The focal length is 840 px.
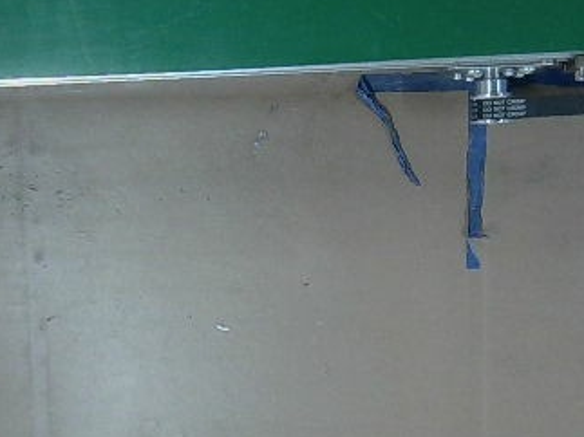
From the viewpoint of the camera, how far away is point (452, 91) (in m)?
0.452

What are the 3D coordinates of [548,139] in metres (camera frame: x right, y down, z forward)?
(0.138, -0.042, 0.449)

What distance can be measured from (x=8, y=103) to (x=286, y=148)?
0.514 ft

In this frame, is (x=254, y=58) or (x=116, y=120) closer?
(x=254, y=58)

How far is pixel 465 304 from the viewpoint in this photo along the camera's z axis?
45.9 centimetres

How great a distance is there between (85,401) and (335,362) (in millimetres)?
145

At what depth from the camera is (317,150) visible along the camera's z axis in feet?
1.511

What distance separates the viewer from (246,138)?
46.3 cm

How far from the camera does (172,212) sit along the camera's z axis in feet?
1.541

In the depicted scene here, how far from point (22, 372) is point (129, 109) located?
0.534 ft

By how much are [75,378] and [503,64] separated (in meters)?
0.290

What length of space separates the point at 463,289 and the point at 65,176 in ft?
0.753

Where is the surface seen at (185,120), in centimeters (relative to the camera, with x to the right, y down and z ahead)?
(-5.8, -5.4, 46.6)

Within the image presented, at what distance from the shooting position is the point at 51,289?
0.479 m

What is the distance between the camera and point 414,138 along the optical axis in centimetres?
45.5

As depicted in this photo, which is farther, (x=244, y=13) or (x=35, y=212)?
(x=35, y=212)

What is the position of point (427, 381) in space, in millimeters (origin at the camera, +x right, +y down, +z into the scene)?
(75, 91, 464)

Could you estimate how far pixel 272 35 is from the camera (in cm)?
38.7

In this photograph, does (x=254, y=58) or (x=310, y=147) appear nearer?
(x=254, y=58)

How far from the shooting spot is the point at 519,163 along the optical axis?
451 millimetres

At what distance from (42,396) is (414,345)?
214 mm
